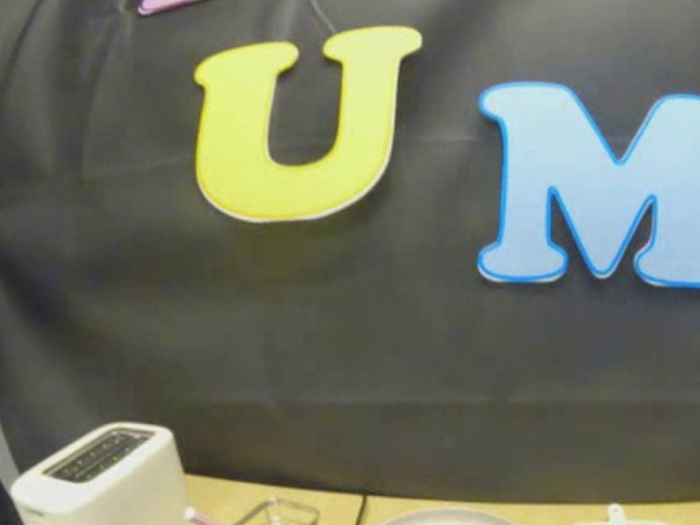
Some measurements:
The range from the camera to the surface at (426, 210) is 68.6 cm.
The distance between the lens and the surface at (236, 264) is 75.9 cm.
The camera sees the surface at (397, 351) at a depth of 70.2 cm.
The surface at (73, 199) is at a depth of 84.1 cm.
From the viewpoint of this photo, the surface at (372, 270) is 70.7 cm away.
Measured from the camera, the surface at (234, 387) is 77.3 cm away.
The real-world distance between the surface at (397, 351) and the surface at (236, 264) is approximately 27.8 cm.
